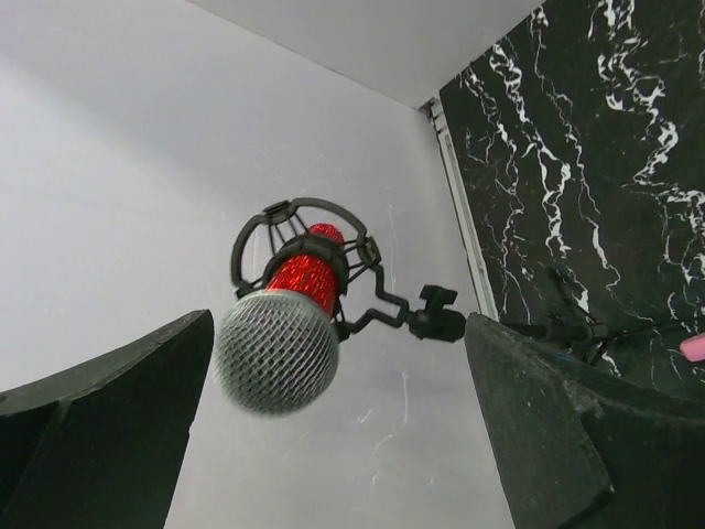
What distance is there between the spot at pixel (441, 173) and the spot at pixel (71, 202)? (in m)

0.546

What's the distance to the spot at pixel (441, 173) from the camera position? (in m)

0.724

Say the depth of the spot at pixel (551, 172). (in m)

0.543

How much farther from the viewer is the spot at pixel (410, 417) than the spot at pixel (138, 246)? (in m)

0.118

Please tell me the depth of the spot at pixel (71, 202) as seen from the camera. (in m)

0.357

